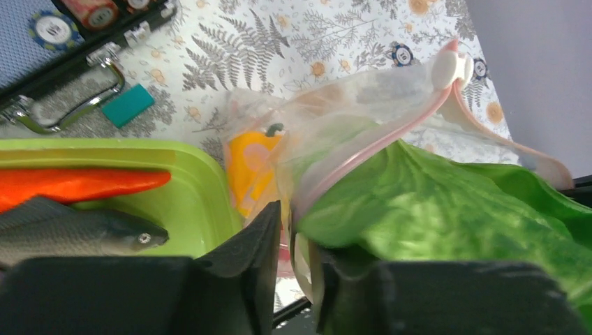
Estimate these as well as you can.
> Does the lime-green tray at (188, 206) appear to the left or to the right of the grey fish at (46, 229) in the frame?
Right.
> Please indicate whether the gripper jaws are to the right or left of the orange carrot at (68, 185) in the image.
Right.
